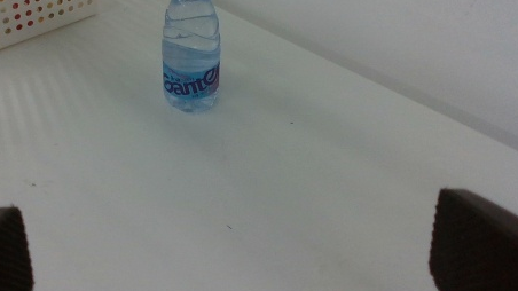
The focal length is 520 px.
Question: How much more must the gripper move forward for its fingers to be level with the bottle? Use a full sentence.
Answer: Only counting the approach direction, the bottle is forward of the fingertip plane by 0.436 meters.

Question: The bottle, left or right of the fingertips, and how much? Use a full sentence.
Answer: The off-center distance of the bottle from the gripper centerline is 0.029 meters left.

